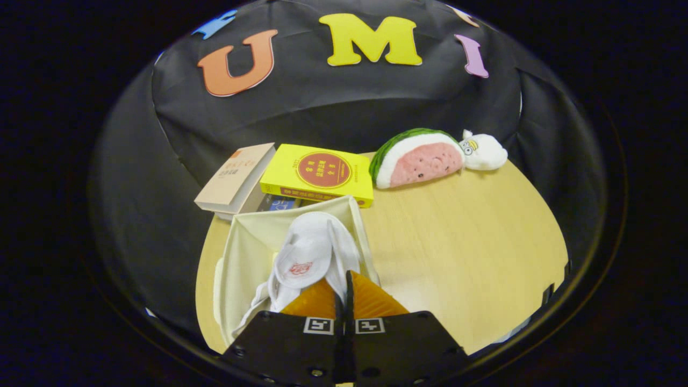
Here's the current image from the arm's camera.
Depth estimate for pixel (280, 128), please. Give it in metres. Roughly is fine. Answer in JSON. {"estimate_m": 0.57}
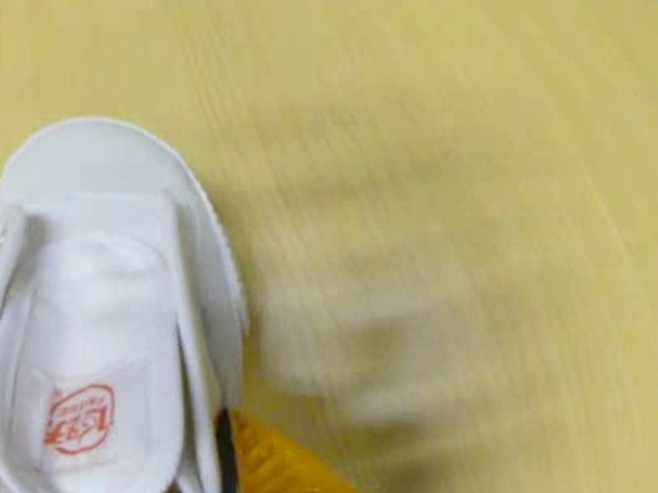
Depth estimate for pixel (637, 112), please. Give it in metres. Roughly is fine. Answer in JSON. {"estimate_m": 0.25}
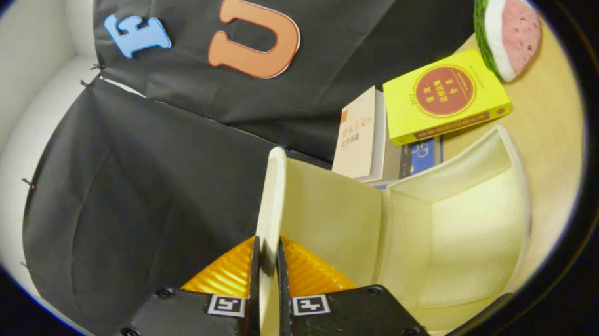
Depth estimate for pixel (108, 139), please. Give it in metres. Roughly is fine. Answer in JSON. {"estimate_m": 0.77}
